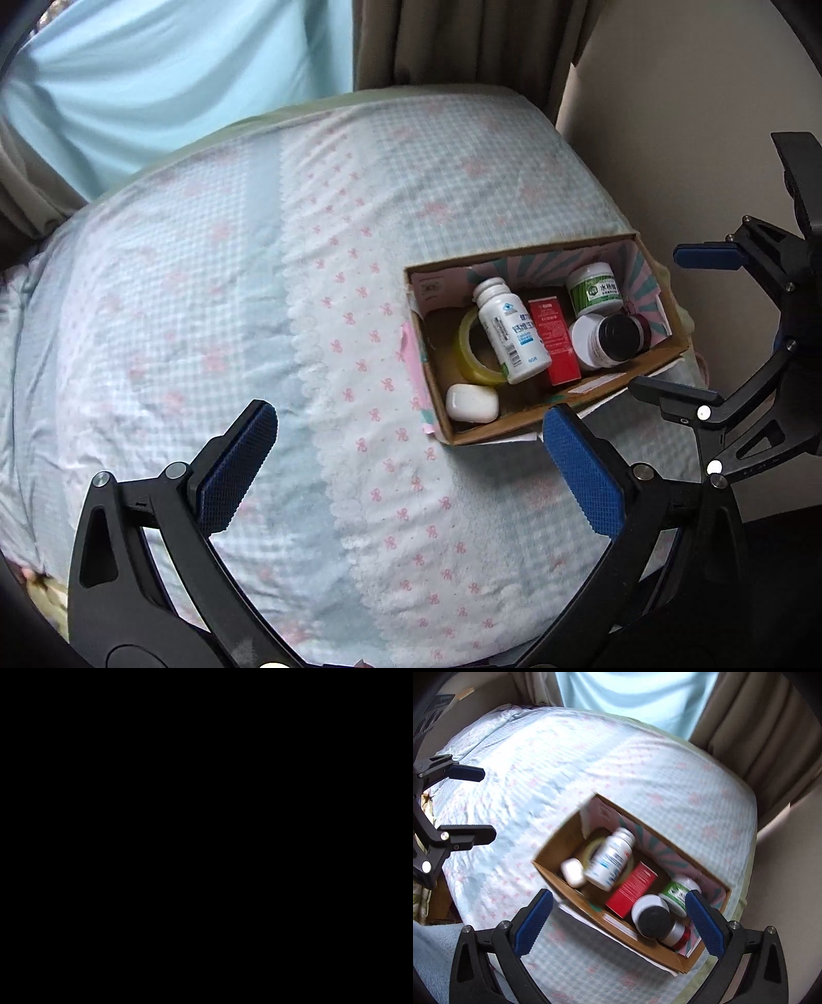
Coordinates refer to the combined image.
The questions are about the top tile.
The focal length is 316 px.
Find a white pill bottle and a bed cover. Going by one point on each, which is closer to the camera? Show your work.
White pill bottle: pixel (508, 331), depth ≈ 31.7 cm
Bed cover: pixel (205, 287), depth ≈ 42.2 cm
Comparison: 31.7 < 42.2
Closer to the camera: white pill bottle
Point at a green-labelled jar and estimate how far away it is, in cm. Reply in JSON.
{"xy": [593, 289], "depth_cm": 36.3}
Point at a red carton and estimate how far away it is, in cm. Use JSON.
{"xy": [555, 335], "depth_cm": 36.1}
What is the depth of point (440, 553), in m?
0.306
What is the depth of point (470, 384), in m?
0.361
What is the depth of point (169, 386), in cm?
36.8
